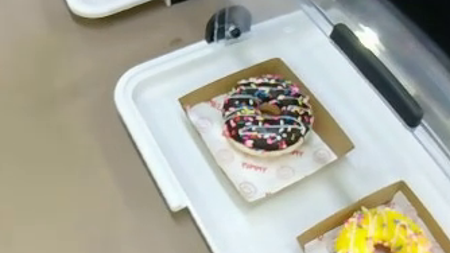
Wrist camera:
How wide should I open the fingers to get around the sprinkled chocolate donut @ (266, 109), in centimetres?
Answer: 9.0 cm
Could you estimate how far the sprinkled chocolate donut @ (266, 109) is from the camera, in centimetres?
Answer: 49.2 cm
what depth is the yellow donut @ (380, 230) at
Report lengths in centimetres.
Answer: 42.7 cm
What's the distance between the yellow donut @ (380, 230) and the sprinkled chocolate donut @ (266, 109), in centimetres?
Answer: 16.6 cm
